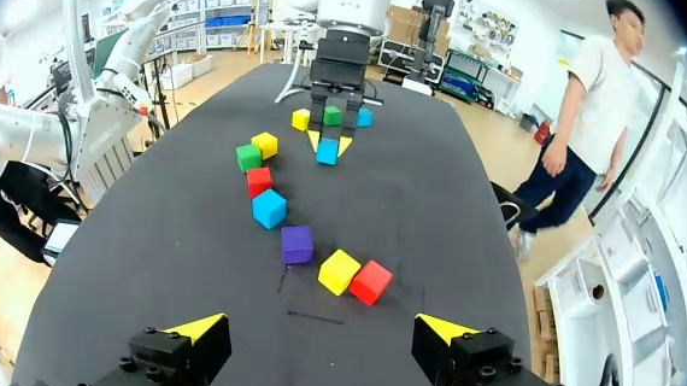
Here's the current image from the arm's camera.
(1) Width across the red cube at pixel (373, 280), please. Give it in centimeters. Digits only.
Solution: 3
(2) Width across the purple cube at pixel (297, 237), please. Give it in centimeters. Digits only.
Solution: 3
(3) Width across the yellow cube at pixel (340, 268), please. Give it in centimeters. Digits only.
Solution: 3
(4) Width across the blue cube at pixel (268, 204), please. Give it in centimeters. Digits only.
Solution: 4
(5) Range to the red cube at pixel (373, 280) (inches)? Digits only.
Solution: 10
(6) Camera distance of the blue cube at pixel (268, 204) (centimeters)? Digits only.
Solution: 29
